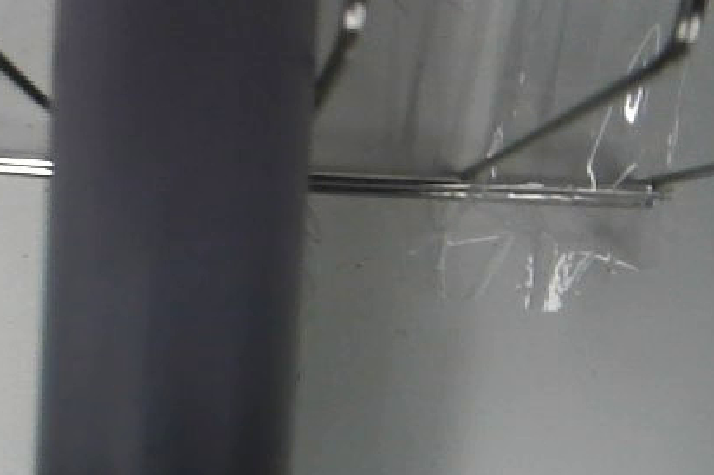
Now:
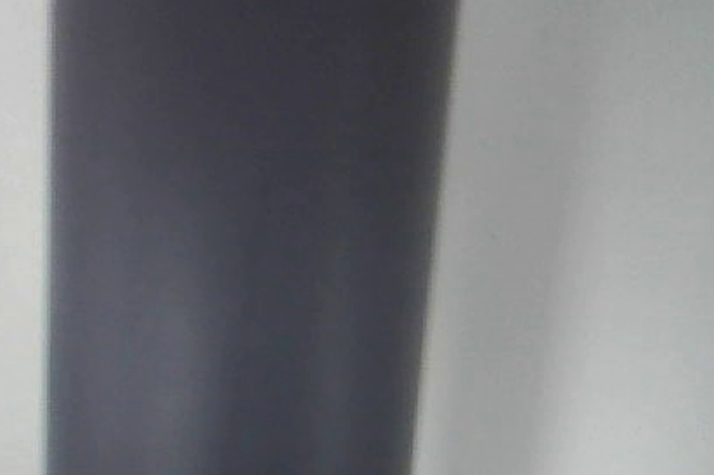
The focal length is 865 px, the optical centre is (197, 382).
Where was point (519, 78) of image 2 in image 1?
out of view
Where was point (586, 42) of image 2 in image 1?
out of view
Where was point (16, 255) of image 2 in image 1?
out of view
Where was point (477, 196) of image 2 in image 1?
out of view
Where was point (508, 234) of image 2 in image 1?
out of view
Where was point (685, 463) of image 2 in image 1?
out of view
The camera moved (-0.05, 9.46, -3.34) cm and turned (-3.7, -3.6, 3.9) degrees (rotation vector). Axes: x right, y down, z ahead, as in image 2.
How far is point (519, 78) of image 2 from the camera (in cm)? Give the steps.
In image 1: out of view, so can't triangulate
Depth by eye: about 22.7 cm
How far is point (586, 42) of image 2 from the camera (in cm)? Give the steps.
In image 1: out of view, so can't triangulate
Depth by eye: about 22.2 cm
